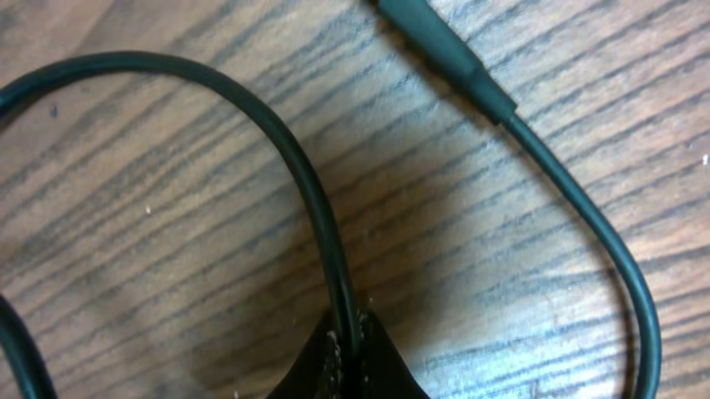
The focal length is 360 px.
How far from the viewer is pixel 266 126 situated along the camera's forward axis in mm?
93

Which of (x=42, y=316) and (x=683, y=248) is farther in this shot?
(x=42, y=316)

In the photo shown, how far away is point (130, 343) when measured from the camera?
0.106 metres

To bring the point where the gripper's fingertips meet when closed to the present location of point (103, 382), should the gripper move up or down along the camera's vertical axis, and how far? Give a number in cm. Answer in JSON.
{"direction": "down", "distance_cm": 2.2}

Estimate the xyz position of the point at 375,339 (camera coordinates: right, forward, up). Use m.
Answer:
(0.004, 0.075, -0.029)

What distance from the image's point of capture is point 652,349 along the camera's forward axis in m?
0.089

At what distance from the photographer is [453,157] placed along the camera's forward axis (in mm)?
90

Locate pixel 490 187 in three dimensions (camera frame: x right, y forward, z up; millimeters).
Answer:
(34, 90, 3)

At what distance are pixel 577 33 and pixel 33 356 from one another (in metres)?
0.159

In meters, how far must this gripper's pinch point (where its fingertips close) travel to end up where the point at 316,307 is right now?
0.011

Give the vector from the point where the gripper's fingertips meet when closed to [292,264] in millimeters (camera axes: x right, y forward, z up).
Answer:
(-16, 2, 16)

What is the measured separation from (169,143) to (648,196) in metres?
0.123

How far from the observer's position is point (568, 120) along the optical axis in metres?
0.086

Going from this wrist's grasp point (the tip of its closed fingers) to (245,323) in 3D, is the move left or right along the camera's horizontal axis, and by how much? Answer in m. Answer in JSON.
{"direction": "left", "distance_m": 0.030}

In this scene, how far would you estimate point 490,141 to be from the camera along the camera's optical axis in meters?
0.089

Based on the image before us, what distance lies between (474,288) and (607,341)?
0.037m

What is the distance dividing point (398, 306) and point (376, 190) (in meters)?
0.032

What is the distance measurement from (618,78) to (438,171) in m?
0.047

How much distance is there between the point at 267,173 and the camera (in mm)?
96

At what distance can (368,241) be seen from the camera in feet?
0.311

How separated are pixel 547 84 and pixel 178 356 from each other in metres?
0.124

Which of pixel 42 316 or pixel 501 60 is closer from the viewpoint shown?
pixel 501 60

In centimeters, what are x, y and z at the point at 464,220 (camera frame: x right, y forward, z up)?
(2.7, 9.2, -0.5)

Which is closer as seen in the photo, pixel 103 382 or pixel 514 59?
pixel 514 59

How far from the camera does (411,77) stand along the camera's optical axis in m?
0.089
